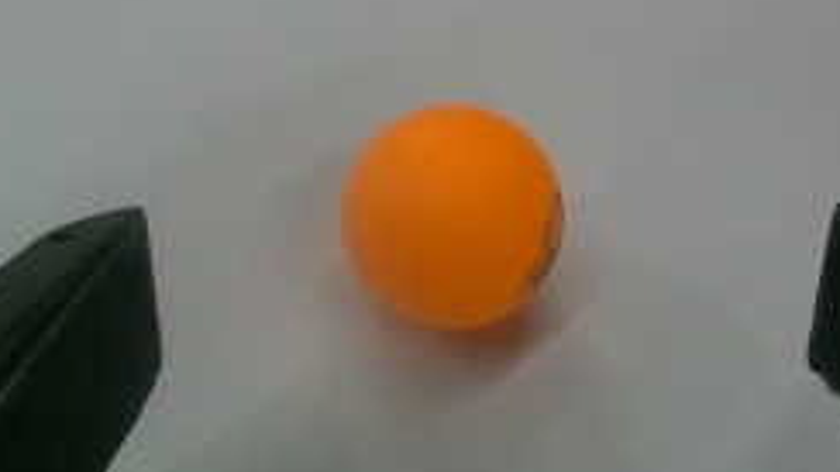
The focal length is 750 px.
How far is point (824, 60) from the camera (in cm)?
20.6
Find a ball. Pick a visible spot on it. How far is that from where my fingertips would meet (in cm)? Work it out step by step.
Where the fingertips would meet: pixel (473, 242), depth ≈ 11.4 cm
Ball: pixel (452, 215), depth ≈ 12.0 cm
Forward = object depth - fingertip depth = 12.0 - 11.4 = 0.6 cm
Right of the fingertips ≈ -0.3 cm
Down from the fingertips ≈ -0.4 cm
Total distance = √(forward² + right² + down²) = √(0.6² + (-0.3)² + (-0.4)²) = 0.8 cm
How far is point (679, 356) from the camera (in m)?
0.146
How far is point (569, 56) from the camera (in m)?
0.197
